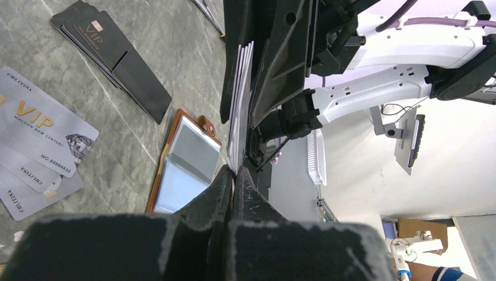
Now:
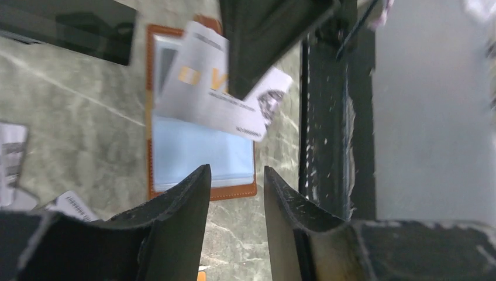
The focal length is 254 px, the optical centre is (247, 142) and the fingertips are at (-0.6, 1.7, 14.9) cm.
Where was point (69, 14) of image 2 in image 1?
[144, 83]
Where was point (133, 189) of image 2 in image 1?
[138, 204]
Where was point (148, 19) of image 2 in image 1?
[174, 105]
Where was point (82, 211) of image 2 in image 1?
[106, 206]
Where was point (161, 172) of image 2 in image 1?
[162, 198]
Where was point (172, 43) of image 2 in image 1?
[190, 125]
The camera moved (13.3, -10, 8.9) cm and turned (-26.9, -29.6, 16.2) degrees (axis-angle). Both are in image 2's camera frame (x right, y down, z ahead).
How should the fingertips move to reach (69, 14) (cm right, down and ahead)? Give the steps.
Same point in image 1: (144, 83)
Lens distortion: small
With the camera's turn undone = (144, 83) rotated by (26.9, 29.6, -16.2) degrees = (242, -38)
Disparity in x = 242 - 69 = 173 px
Pixels from centre = 242 - 247 = -5 px
Depth = (focal length * move right - pixels from centre * move ahead) / disparity = (254 * 13.3 - (-5) * 8.9) / 173 = (3378.2 - (-44.5)) / 173 = 3422.7 / 173 = 19.8 cm
Right of the camera: about -14.1 cm
Down from the camera: about -10.1 cm
From the fingertips = (right, down, depth) - fingertips = (-14.1, -10.1, 19.8) - (-0.6, 1.7, 14.9) = (-13.5, -11.8, 4.9) cm
Would the fingertips close on that exact spot? no
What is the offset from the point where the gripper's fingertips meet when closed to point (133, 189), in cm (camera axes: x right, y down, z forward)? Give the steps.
Same point in image 1: (138, 204)
Lens distortion: small
With the camera's turn undone = (138, 204) rotated by (26.9, 29.6, -16.2) degrees = (279, 89)
Disparity in x = 279 - 133 = 146 px
Pixels from centre = 279 - 247 = 32 px
Depth = (focal length * move right - pixels from centre * move ahead) / disparity = (254 * 13.3 - 32 * 8.9) / 146 = (3378.2 - 284.8) / 146 = 3093.4 / 146 = 21.2 cm
Right of the camera = (x - centre x) * depth / focal length = (133 - 247) * 21.2 / 254 = -9.5 cm
Down from the camera = (y - centre y) * depth / focal length = (189 - 142) * 21.2 / 254 = 3.9 cm
From the fingertips = (right, down, depth) - fingertips = (-9.5, 3.9, 21.2) - (-0.6, 1.7, 14.9) = (-8.9, 2.2, 6.3) cm
Would the fingertips close on that exact spot? no
